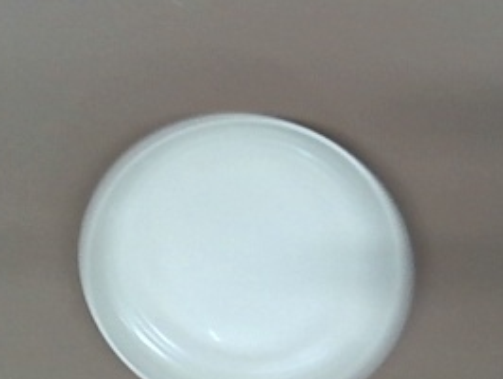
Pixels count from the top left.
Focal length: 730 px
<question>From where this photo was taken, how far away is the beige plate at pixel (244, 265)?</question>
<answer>18.4 inches.</answer>
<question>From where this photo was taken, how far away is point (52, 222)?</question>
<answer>18.6 inches.</answer>
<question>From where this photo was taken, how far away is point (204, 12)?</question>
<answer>16.7 inches.</answer>
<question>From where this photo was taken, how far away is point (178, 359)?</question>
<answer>19.2 inches.</answer>
